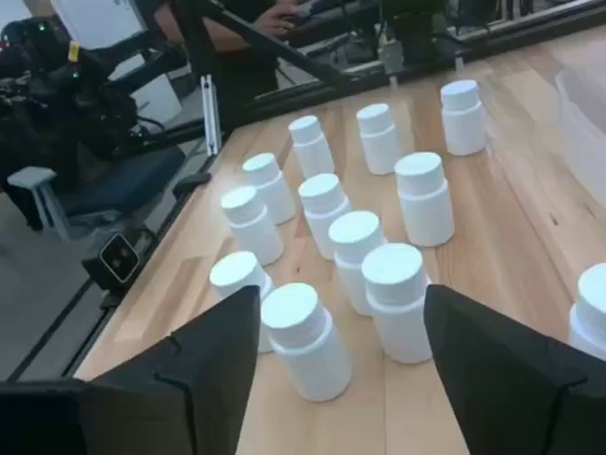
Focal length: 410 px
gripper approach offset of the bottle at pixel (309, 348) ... 9.9 centimetres
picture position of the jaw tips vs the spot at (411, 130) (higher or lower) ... lower
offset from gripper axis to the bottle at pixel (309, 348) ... left: 0.8 centimetres / down: 8.9 centimetres
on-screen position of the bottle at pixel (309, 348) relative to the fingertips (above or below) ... below
